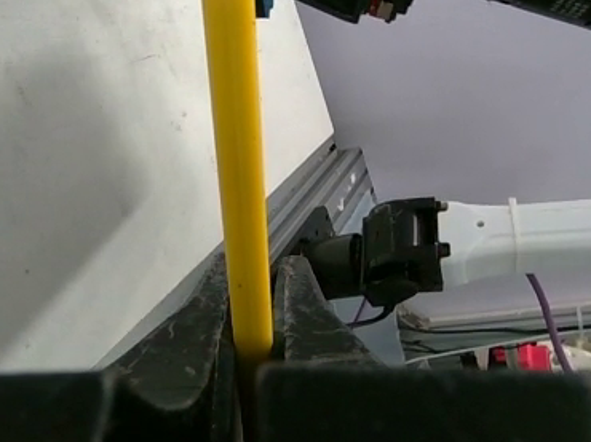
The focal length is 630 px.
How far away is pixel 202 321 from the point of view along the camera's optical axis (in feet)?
0.331

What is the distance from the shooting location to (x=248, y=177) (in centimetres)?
8.2

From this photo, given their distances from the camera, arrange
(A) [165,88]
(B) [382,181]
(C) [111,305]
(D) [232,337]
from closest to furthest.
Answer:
(D) [232,337] < (C) [111,305] < (A) [165,88] < (B) [382,181]

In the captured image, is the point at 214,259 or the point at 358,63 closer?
the point at 214,259

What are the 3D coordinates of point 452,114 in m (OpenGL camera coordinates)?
(0.205, 0.139, -0.811)

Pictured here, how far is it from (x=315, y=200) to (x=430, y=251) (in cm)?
20.1

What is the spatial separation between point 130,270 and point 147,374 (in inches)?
13.24

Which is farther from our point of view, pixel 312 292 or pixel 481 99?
pixel 481 99

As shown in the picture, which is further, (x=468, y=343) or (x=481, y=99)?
(x=468, y=343)

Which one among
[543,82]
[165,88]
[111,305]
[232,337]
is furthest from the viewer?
[543,82]

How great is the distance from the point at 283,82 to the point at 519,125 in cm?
31.6

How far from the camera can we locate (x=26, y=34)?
35.5cm

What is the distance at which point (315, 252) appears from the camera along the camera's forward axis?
0.613m

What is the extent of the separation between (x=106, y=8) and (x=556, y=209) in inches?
15.47

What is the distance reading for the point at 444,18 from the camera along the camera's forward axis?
2.495ft

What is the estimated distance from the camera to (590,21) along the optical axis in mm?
321

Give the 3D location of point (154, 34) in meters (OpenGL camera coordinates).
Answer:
(-0.108, 0.143, -0.474)

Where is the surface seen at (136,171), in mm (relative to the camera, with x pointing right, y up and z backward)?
(-109, 34, -427)

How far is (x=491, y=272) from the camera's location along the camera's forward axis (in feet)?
1.783

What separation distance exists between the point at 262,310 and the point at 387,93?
0.764 m

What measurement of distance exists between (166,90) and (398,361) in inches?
22.06

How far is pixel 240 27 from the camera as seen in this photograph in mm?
72

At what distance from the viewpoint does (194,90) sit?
1.683 ft
